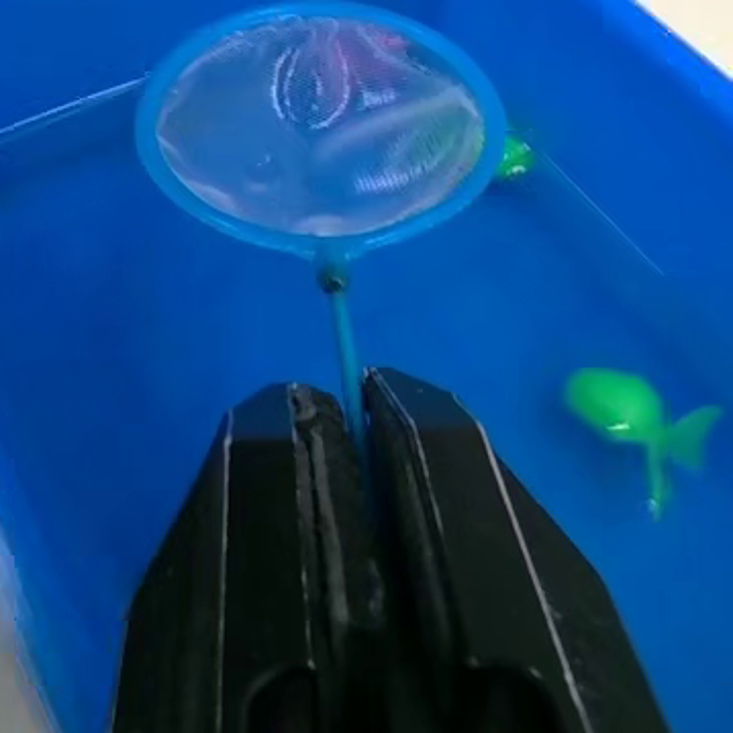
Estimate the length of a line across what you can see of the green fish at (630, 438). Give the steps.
Actual span ≈ 3.1 cm
Edge pixels: (585, 421), (699, 466)
Span in pixels = √((699 - 585)² + (466 - 421)²) = 123 px
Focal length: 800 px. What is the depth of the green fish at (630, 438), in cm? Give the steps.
Depth = focal length · actual span / span in pixels = 800 · 3.1 / 123 = 20.2 cm
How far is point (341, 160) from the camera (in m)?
0.16
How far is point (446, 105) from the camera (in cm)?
16.3
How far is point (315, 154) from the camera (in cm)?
16.0
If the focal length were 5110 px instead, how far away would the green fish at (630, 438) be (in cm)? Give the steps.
Depth = focal length · actual span / span in pixels = 5110 · 3.1 / 123 = 128.8 cm
